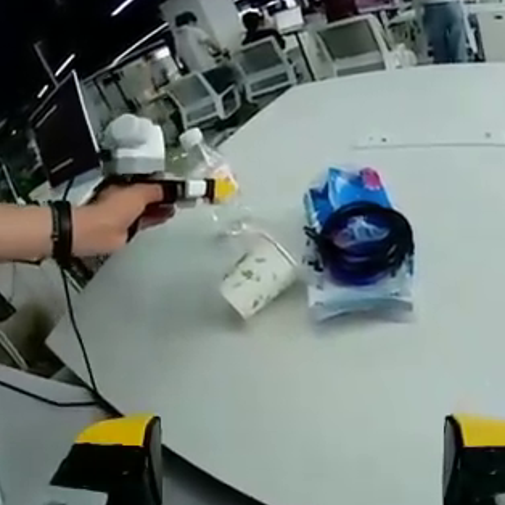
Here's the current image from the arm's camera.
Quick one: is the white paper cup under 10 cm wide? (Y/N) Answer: Y
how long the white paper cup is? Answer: My estimate is 8.2 cm.
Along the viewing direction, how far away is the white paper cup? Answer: About 35.9 cm from the camera.
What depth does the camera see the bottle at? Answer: About 46.7 cm from the camera.
